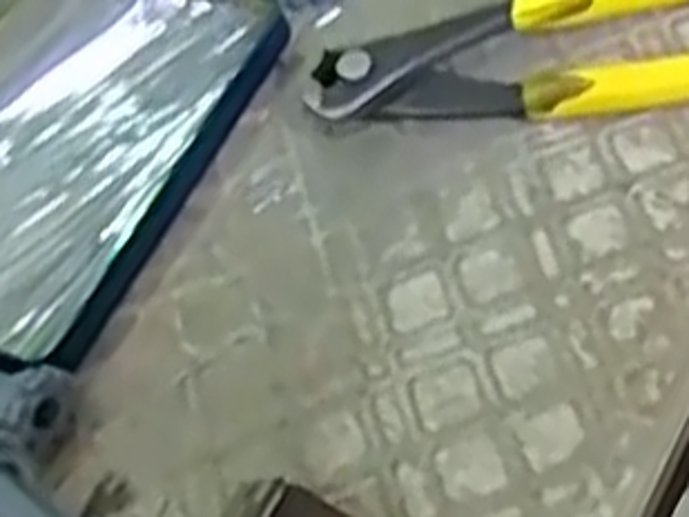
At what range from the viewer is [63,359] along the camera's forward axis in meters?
0.390

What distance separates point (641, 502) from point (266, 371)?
104mm

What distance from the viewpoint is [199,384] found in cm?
38.3

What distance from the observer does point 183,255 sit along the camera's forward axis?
40.7 cm

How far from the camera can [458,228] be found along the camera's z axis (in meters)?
0.386

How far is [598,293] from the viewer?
1.192 ft

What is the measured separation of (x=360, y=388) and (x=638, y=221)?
83mm

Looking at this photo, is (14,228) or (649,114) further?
(14,228)

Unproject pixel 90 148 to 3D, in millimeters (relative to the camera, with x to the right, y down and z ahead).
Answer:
(-71, -32, 433)

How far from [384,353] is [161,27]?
137mm

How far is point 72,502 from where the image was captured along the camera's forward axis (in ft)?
1.221

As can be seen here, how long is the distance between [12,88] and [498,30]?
149 millimetres

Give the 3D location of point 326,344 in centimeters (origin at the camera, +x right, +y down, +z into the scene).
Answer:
(-0.4, 2.2, 37.9)

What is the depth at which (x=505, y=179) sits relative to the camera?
15.33 inches

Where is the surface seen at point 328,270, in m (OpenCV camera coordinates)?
(-0.004, 0.003, 0.391)

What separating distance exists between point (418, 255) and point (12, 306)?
0.371 ft

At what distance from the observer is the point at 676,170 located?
375mm

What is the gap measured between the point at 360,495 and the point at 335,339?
1.78 inches

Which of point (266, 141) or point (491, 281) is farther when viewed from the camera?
point (266, 141)

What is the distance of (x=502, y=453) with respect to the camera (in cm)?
34.8
